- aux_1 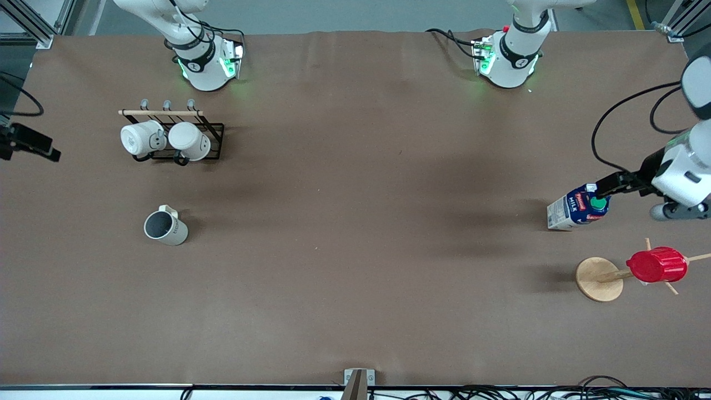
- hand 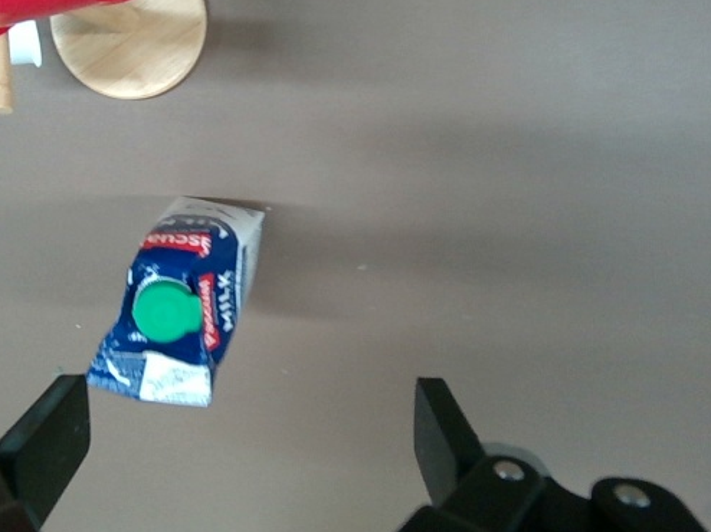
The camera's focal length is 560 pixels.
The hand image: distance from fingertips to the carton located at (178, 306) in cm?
13.8

